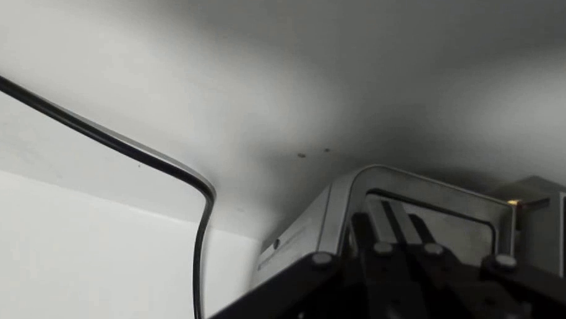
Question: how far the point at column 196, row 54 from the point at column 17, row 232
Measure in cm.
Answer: approximately 37.5 cm

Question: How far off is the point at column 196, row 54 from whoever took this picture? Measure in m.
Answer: approximately 0.167 m

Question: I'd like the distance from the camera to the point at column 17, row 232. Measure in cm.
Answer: approximately 43.6 cm

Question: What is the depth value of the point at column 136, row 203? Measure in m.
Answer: approximately 0.440 m

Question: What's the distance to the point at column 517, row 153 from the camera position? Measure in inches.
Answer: approximately 6.9 in

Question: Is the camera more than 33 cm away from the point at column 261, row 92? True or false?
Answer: false

